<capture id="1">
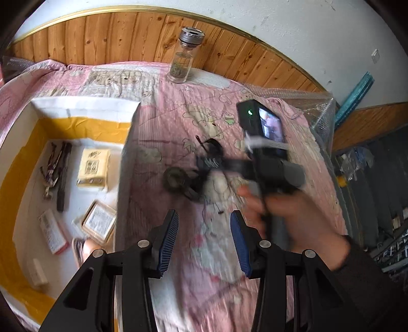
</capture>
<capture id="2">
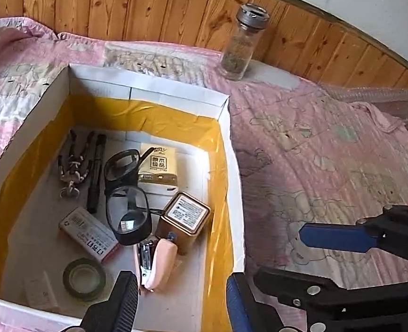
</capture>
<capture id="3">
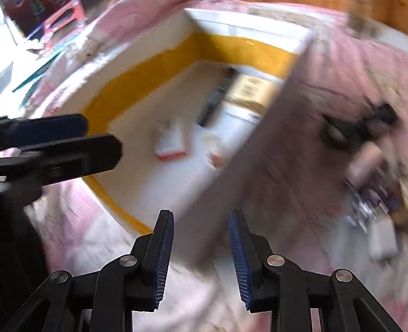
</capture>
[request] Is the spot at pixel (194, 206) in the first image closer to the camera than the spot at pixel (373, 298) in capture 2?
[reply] no
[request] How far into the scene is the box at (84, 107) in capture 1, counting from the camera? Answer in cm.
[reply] 15.9
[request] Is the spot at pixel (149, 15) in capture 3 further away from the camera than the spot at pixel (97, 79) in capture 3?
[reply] yes
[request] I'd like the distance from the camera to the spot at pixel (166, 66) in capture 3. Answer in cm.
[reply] 34.2
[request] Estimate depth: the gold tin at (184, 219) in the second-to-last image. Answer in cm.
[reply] 29.5
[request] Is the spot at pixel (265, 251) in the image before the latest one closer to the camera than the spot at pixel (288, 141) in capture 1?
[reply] yes
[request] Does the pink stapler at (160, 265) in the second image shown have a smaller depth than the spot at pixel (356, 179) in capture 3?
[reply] no
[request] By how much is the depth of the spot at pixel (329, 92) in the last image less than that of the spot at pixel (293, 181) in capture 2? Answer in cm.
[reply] 14.9
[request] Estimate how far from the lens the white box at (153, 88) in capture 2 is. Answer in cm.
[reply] 34.8
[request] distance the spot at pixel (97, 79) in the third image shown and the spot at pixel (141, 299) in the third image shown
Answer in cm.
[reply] 27.6
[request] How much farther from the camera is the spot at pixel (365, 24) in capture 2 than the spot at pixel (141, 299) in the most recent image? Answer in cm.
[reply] 54.3
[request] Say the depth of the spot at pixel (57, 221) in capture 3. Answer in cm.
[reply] 27.5
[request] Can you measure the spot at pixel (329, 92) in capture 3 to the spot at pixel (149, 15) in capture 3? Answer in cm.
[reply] 52.6
